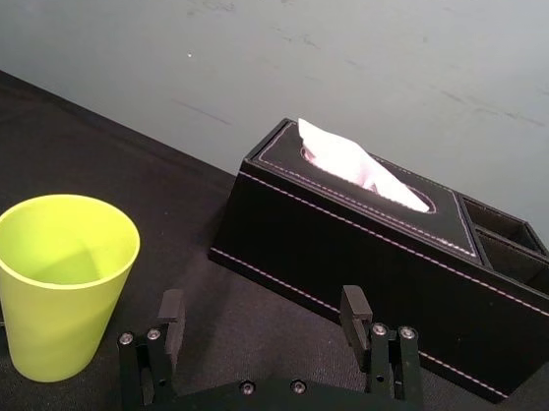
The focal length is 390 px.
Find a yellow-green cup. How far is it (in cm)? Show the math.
Location: (64, 249)
Opposite edges: (55, 195), (87, 364)
Span in the image = sqrt((87 - 55)^2 + (364 - 195)^2) = 172 px
Physical span: about 9.1 cm
Depth = focal length * physical span / span in the image = 390 * 9.1 / 172 = 20.6 cm
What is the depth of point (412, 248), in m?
0.253
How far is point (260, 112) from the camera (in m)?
0.678
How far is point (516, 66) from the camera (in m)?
0.527
